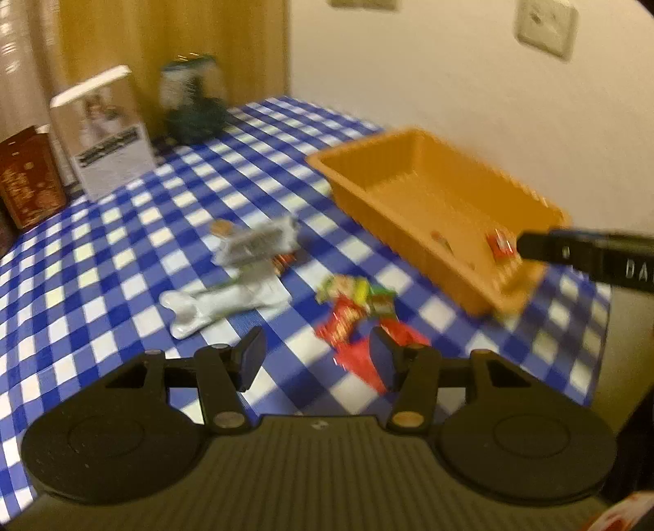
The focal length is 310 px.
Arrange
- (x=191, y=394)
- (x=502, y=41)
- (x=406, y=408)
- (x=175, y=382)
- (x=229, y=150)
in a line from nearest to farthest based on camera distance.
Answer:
(x=406, y=408)
(x=175, y=382)
(x=191, y=394)
(x=502, y=41)
(x=229, y=150)

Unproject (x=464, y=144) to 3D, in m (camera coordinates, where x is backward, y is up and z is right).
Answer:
(-0.459, 0.197, 0.253)

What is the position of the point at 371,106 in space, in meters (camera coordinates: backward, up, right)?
(-0.565, 0.311, 0.109)

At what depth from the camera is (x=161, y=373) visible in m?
0.075

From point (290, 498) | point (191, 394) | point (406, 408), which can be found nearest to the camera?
point (290, 498)

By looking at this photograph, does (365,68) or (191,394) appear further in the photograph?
(365,68)

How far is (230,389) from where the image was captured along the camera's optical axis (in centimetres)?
7.3

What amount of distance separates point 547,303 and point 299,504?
35.5cm

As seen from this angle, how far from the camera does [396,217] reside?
0.268 m

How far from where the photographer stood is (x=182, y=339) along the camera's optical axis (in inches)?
9.89

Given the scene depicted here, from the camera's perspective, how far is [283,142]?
0.516 metres

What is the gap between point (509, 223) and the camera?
351mm

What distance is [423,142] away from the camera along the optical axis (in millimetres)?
421

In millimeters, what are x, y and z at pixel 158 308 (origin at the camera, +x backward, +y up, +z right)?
(-273, -51, -160)

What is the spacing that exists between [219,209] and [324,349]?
23.5cm

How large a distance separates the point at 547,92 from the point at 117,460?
0.531 m

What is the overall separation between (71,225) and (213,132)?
0.311 meters

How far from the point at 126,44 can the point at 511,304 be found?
696 mm

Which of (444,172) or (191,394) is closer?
(191,394)

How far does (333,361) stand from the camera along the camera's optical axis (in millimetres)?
240

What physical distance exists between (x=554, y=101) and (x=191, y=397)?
0.565 metres

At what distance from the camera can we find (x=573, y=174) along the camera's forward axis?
1.067ft

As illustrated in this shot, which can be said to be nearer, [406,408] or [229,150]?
[406,408]
